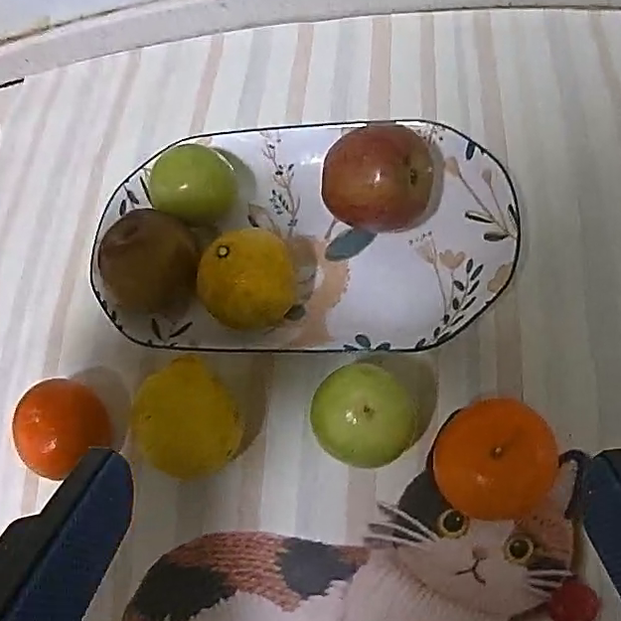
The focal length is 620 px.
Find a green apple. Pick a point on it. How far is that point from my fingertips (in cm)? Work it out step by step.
Where the fingertips would meet: pixel (360, 456), depth ≈ 12.9 cm
Green apple: pixel (361, 411), depth ≈ 29.0 cm
Forward = object depth - fingertip depth = 29.0 - 12.9 = 16.1 cm
Right of the fingertips ≈ 0.2 cm
Down from the fingertips ≈ 2.3 cm
Distance = √(forward² + right² + down²) = √(16.1² + 0.2² + 2.3²) = 16.3 cm
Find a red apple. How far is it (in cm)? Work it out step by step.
Location: (378, 179)
Edge pixels: (322, 177), (434, 177)
Size in the image = 434 - 322 = 112 px
True size ≈ 6.5 cm
Depth = focal length · true size / size in the image = 620 · 6.5 / 112 = 36.0 cm
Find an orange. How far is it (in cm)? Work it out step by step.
Location: (494, 456)
Edge pixels: (451, 503), (539, 415)
Size in the image = √((539 - 451)² + (503 - 415)²) = 124 px
True size ≈ 6.1 cm
Depth = focal length · true size / size in the image = 620 · 6.1 / 124 = 30.5 cm
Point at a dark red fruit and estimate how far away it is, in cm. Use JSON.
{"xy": [576, 604], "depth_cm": 27.0}
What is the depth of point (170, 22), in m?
0.487
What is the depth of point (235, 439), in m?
0.321
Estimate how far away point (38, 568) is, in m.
0.073
